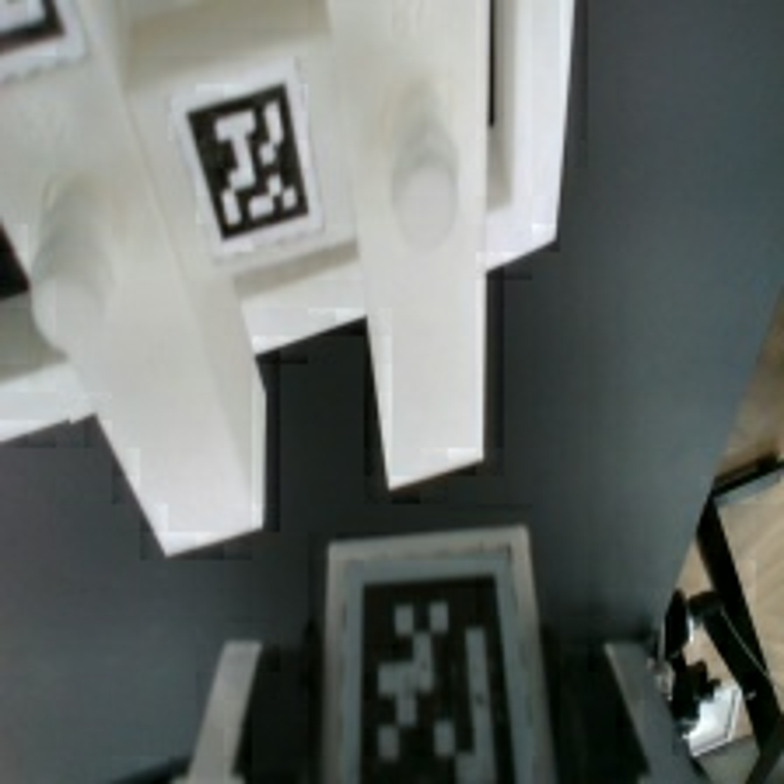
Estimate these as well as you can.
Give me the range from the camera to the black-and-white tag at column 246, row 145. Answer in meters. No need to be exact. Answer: 0.12
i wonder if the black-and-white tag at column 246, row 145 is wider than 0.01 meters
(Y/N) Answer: Y.
